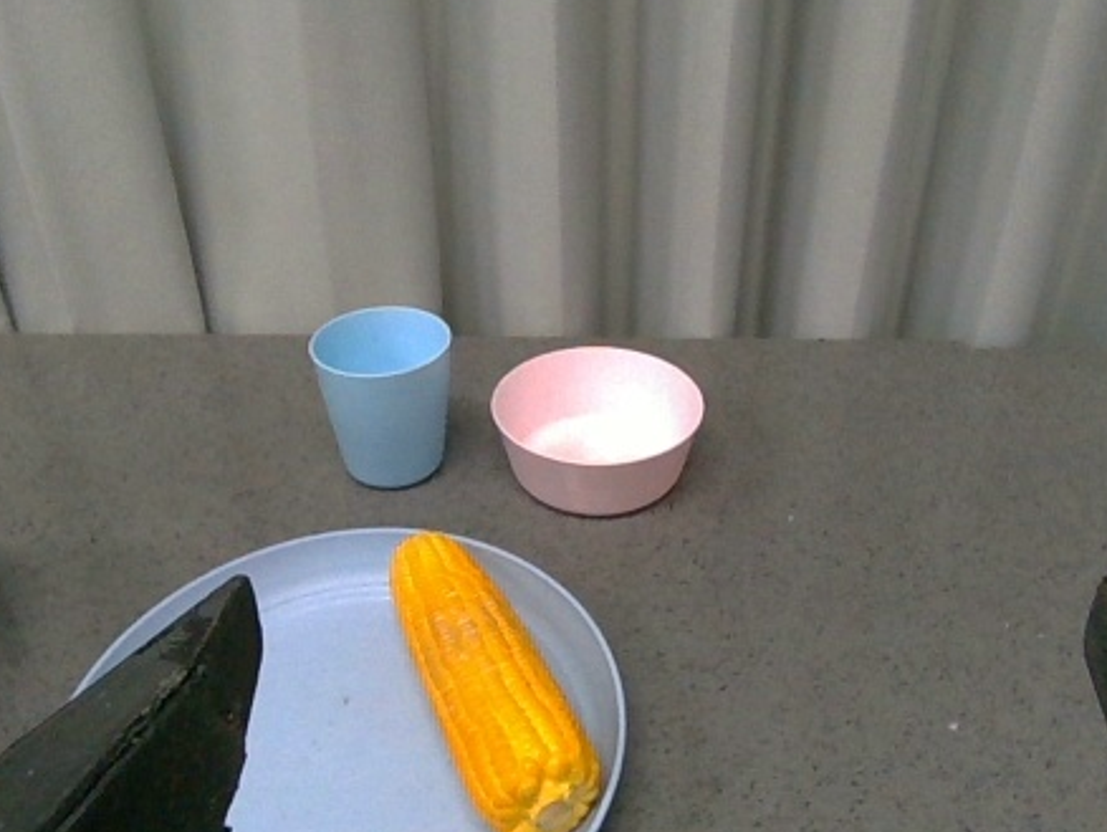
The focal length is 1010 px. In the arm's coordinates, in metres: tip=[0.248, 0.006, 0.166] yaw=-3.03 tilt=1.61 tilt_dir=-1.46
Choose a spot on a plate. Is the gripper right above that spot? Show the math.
Plate: at (332, 767)
Spot straight below the gripper: below the picture
Error right in the picture ≈ -0.111 m
Error up in the picture ≈ 0.208 m
Picture right, in the arm's axes = (cos(yaw), sin(yaw)) = (cos(-3.03), sin(-3.03)) = (-0.994, -0.111)
Picture up, in the arm's axes = (-sin(yaw), cos(yaw)) = (0.111, -0.994)
Move = error right × picture right + error up × picture up = -0.111 × (-0.994, -0.111) + 0.208 × (0.111, -0.994) = (0.133, -0.194) m
New position = tip + move = (0.248, 0.006) + (0.133, -0.194) = (0.381, -0.188) m
Length of the move = √(0.133² + (-0.194)²) = 0.235 m
Lined up (within 0.02 m)? 0.235 ≥ 0.02, so no
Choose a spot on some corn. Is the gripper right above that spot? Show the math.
Corn: at (491, 681)
Spot straight below the gripper: below the picture
Error right in the picture ≈ -0.044 m
Error up in the picture ≈ 0.209 m
Picture right, in the arm's axes = (cos(yaw), sin(yaw)) = (cos(-3.03), sin(-3.03)) = (-0.994, -0.111)
Picture up, in the arm's axes = (-sin(yaw), cos(yaw)) = (0.111, -0.994)
Move = error right × picture right + error up × picture up = -0.044 × (-0.994, -0.111) + 0.209 × (0.111, -0.994) = (0.067, -0.203) m
New position = tip + move = (0.248, 0.006) + (0.067, -0.203) = (0.315, -0.197) m
Length of the move = √(0.067² + (-0.203)²) = 0.214 m
Lined up (within 0.02 m)? 0.214 ≥ 0.02, so no
